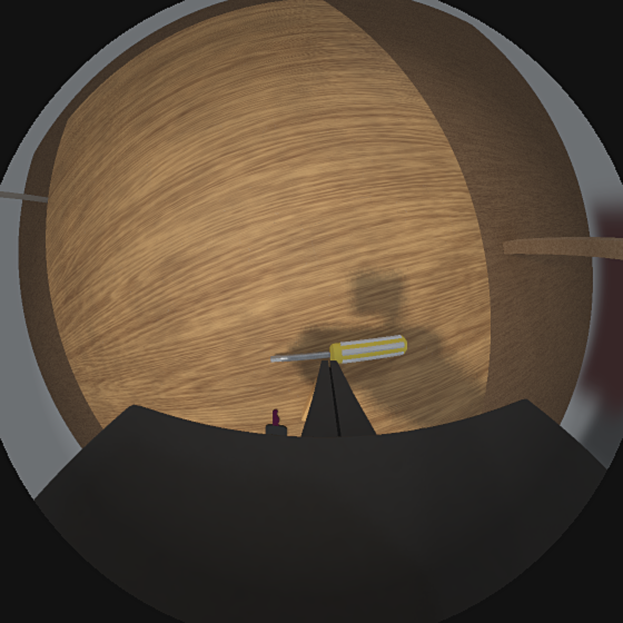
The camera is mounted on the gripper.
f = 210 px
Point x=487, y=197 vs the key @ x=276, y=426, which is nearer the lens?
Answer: key @ x=276, y=426
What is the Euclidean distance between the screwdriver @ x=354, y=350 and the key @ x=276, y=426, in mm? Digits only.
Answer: 128
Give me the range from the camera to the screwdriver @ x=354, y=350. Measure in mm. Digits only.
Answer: 177
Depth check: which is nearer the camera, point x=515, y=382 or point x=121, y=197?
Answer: point x=121, y=197
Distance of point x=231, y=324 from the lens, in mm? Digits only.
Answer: 190
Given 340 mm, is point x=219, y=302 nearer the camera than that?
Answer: yes
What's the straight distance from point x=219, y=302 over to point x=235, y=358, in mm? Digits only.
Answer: 59
